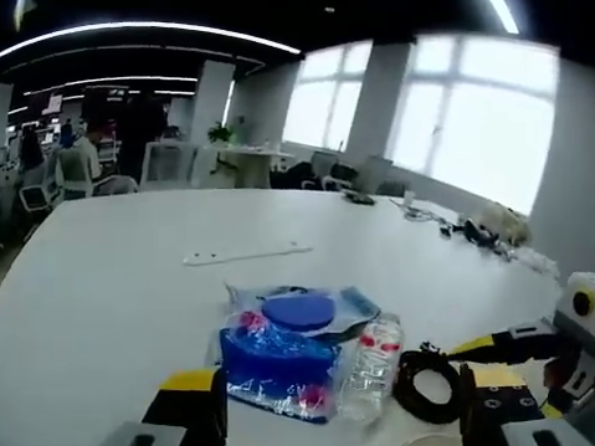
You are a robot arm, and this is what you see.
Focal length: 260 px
**Tell me the distance between the camera and the spot at pixel (265, 109). Report lengths in m.**
5.1 metres.

**Distance of the spot at pixel (307, 198) from the lens in m?**
1.1 metres.

**Estimate the distance from the camera to the spot at pixel (493, 132). Report lengths in m.**
1.9 metres.

**I'm wondering how far the spot at pixel (307, 198) is from the spot at pixel (493, 132). Report lengths in m.**
2.1 metres.

